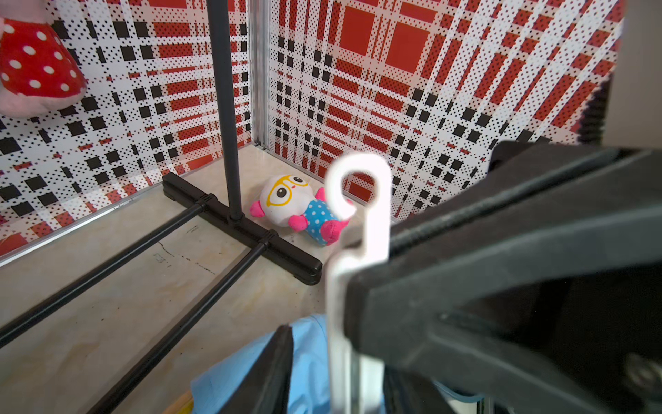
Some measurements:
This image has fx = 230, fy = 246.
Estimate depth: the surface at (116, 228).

Approx. 429 mm.

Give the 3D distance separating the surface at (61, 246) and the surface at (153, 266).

Approx. 153 mm.

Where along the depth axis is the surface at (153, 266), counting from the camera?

Approx. 394 mm.

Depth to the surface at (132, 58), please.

Approx. 415 mm.

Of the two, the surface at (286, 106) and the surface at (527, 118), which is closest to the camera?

The surface at (527, 118).

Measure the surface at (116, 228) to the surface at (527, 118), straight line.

Approx. 792 mm.

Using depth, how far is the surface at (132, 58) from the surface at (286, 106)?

Approx. 347 mm.

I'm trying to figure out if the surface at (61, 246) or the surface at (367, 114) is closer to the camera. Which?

The surface at (61, 246).

